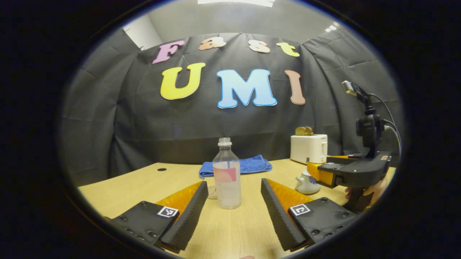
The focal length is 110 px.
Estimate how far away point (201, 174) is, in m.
0.491
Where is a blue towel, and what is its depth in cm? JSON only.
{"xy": [255, 164], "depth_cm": 54.8}
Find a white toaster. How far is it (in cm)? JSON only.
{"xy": [309, 146], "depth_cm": 47.4}
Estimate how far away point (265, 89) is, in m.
0.681
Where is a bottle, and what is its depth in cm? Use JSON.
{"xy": [226, 161], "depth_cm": 23.8}
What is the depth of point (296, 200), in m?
0.079
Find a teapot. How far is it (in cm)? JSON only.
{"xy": [308, 187], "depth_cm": 23.5}
